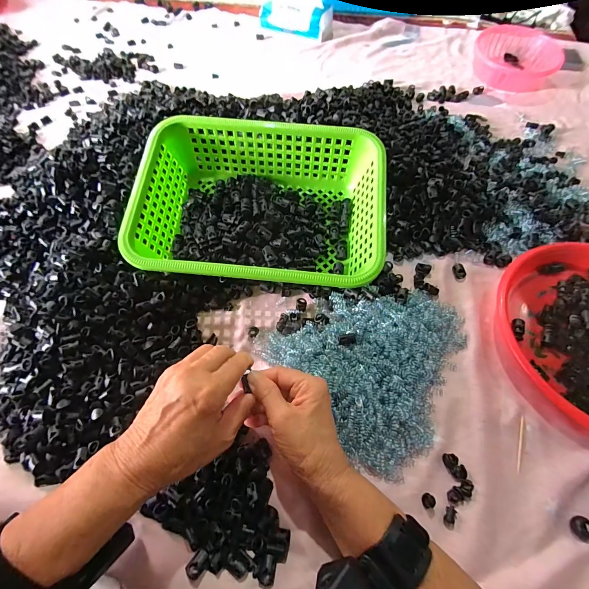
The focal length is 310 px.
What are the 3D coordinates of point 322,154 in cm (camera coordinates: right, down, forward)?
(3.8, -19.2, 43.7)

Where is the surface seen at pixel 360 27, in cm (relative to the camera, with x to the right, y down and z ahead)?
(16.6, -66.8, 80.7)

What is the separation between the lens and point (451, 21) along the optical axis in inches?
33.05

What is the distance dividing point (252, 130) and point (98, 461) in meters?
0.403

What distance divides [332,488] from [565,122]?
2.585ft

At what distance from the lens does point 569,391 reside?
0.348m

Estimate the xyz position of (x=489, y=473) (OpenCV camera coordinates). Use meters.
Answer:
(0.197, 0.182, 0.310)

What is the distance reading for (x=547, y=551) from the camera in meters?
0.281

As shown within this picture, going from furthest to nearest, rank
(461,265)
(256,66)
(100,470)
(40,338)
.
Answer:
(256,66) > (461,265) > (40,338) > (100,470)

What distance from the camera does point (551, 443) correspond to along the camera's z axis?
0.325 metres

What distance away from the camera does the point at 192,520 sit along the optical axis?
0.938 feet

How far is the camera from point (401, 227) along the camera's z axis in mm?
448

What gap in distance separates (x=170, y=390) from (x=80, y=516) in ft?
0.319

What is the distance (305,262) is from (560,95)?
704 millimetres

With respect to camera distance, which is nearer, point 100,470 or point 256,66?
point 100,470

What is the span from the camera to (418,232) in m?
0.457

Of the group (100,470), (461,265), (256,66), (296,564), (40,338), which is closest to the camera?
(100,470)

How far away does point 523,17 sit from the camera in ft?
2.701

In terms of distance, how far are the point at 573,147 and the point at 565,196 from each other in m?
0.165

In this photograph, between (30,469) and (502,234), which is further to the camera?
(502,234)

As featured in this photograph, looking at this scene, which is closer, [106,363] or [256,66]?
[106,363]

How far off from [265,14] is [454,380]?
0.914 meters

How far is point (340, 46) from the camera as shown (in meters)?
0.772
